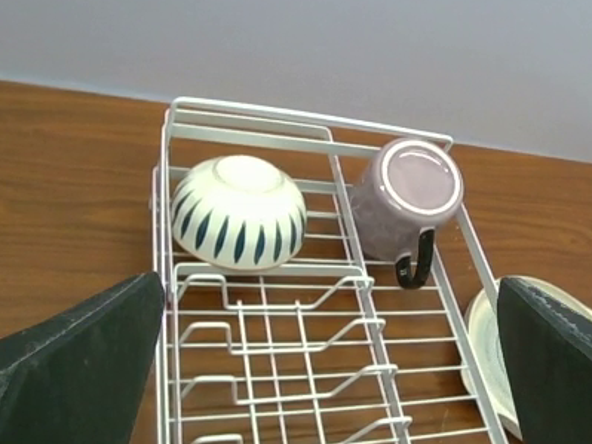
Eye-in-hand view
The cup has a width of eight centimetres.
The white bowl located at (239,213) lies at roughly forty-three centimetres from the camera.
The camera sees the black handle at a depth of fifty centimetres.
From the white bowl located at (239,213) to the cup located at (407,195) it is fourteen centimetres.
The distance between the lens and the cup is forty-eight centimetres.
